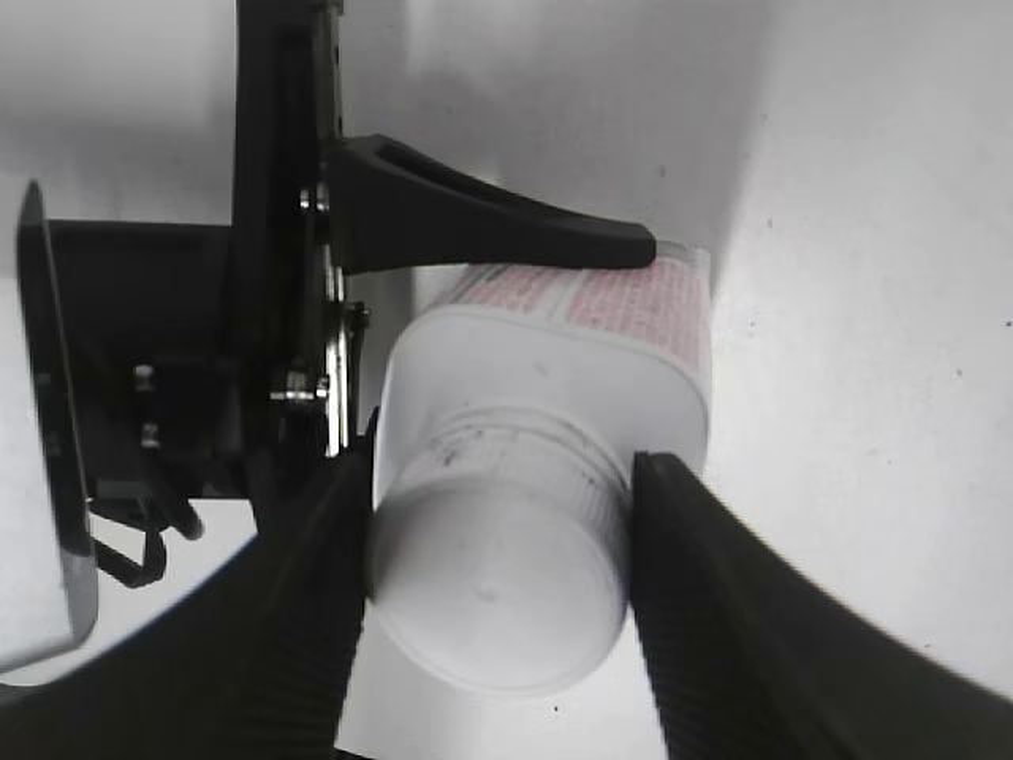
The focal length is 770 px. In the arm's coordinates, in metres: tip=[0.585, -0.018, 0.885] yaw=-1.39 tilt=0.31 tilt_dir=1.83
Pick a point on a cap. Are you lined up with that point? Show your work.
Cap: at (493, 591)
Spot straight below the gripper: (502, 513)
Gap right in the picture ~ 0.003 m
Gap up in the picture ~ -0.001 m
Picture right, in the arm's axes = (cos(yaw), sin(yaw)) = (cos(-1.39), sin(-1.39)) = (0.180, -0.984)
Picture up, in the arm's axes = (-sin(yaw), cos(yaw)) = (0.984, 0.180)
Move = gap right * picture right + gap up * picture up = 0.003 * (0.180, -0.984) + (-0.001) * (0.984, 0.180) = (0.000, -0.003) m
New position = tip + move = (0.585, -0.018) + (0.000, -0.003) = (0.585, -0.021) m
Length of the move = sqrt(0.000**2 + (-0.003)**2) = 0.003 m
Lined up (within 0.02 m)? 0.003 < 0.02, so yes
